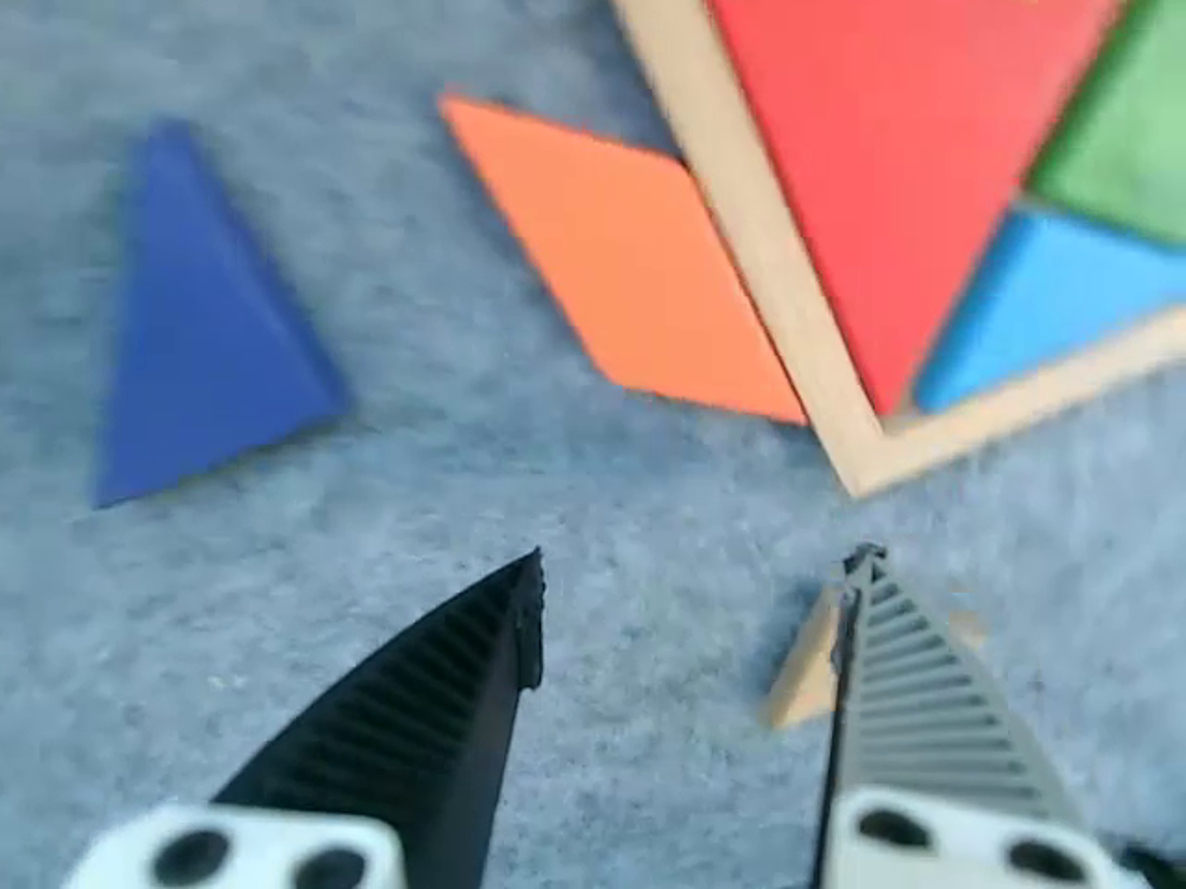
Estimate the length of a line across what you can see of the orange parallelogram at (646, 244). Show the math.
True size ≈ 2.5 cm
Opposite edges: (557, 299), (705, 208)
Size in the image = √((705 − 557)² + (299 − 208)²) = 174 px
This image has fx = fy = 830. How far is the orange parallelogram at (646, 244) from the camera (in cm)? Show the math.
Distance from the camera = focal length × true size ÷ size in the image = 830 × 2.5 ÷ 174 = 11.9 cm
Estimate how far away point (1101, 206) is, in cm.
11.9
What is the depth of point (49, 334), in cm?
12.9
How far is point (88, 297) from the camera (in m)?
0.127
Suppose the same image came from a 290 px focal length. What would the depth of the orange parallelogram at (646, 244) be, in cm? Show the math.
Distance from the camera = focal length × true size ÷ size in the image = 290 × 2.5 ÷ 174 = 4.2 cm
